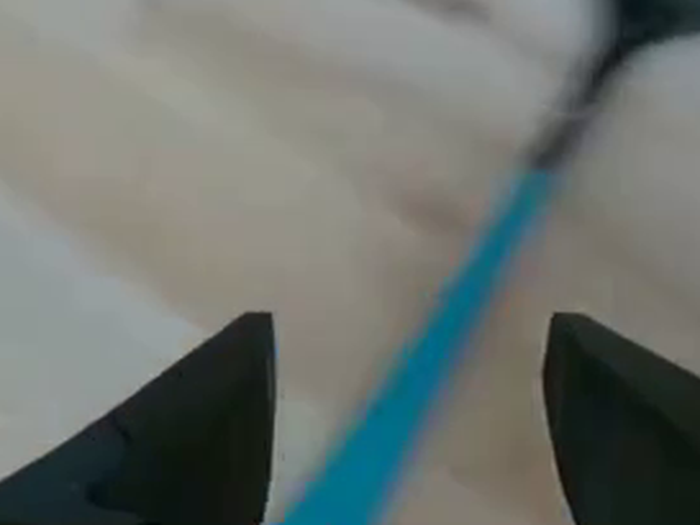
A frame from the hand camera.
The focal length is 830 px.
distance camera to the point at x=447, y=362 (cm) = 16.6
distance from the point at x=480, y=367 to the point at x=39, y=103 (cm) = 11.3
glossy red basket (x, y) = glossy red basket not found
